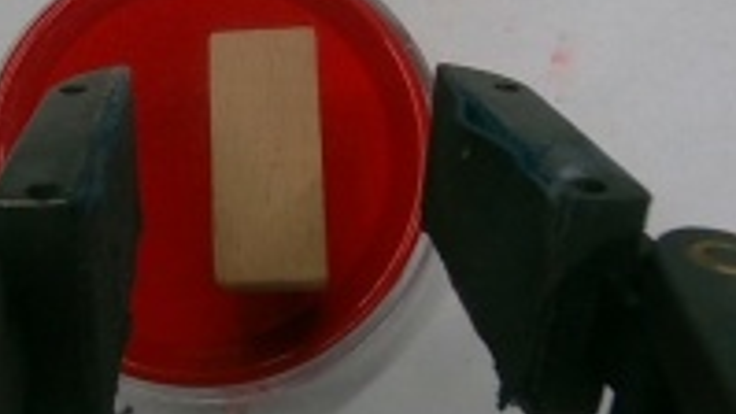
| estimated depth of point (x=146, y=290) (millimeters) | 125 |
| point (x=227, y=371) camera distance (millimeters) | 123 |
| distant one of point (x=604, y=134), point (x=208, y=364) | point (x=604, y=134) |
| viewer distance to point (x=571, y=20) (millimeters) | 153 |
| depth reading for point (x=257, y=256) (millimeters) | 105 |
